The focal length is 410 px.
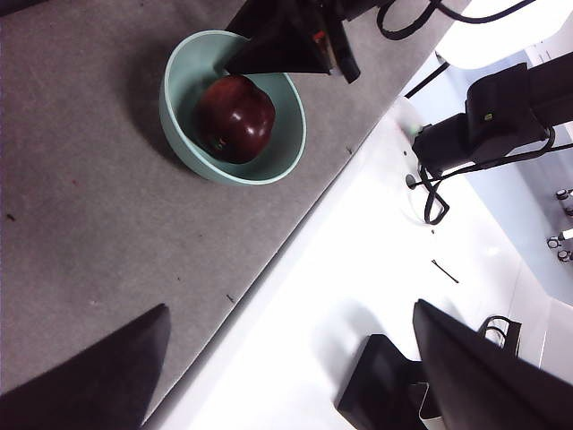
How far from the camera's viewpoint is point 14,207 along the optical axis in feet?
0.821

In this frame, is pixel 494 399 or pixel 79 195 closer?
pixel 494 399

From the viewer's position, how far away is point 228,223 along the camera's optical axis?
1.118 feet

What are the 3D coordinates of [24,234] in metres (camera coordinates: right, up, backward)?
(-0.165, -0.011, -0.251)

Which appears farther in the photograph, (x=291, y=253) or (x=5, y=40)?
(x=291, y=253)

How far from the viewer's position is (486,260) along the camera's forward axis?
0.588 m

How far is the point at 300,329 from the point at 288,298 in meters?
0.029

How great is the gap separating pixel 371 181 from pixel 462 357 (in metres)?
0.384

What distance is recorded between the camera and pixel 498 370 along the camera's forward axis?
0.267ft

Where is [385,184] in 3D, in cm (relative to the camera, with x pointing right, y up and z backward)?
(10.9, 3.7, -48.0)

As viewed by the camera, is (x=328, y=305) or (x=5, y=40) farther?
(x=328, y=305)

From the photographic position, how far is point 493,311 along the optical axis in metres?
0.572

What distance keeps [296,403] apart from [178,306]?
13.3 cm

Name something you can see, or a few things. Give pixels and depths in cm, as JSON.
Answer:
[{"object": "bowl", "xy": [176, 130], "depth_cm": 26.9}, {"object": "plum", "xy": [235, 116], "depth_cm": 30.5}]

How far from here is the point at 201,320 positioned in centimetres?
30.8

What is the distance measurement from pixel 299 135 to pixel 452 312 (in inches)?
12.63

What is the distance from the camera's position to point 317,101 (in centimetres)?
43.8

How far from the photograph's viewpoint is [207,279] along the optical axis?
12.52 inches
